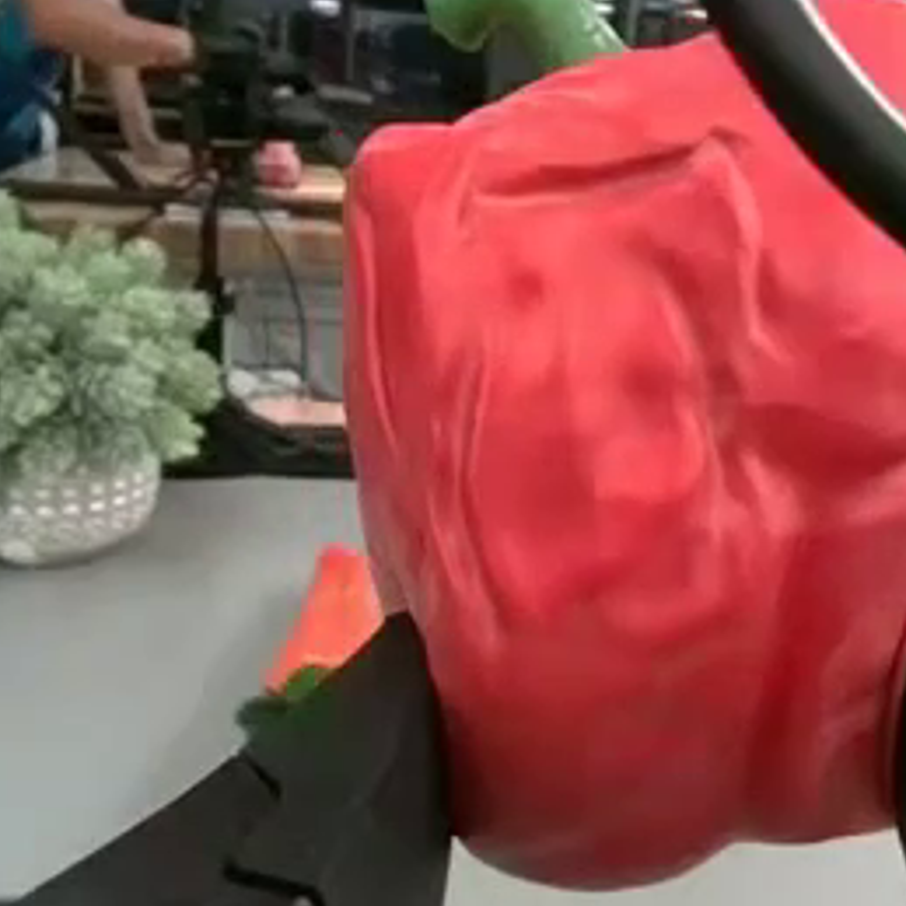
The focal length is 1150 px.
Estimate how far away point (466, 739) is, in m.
0.089
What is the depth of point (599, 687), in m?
0.084
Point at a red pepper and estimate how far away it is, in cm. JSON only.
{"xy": [701, 418], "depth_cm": 8.2}
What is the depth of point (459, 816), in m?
0.093
